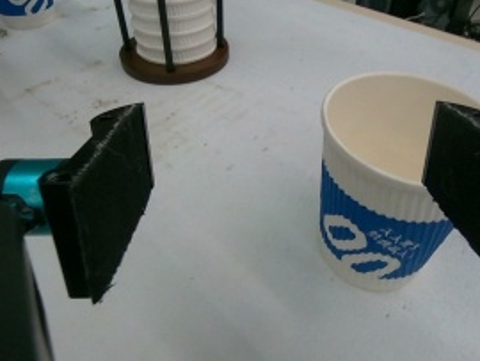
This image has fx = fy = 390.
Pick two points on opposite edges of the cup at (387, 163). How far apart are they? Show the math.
Physical span ≈ 11.0 cm
Opposite edges: (354, 285), (412, 76)
Apparent span = √((412 − 354)² + (285 − 76)²) = 217 px
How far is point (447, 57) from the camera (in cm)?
40.2
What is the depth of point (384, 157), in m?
0.210
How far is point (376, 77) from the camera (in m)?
0.190
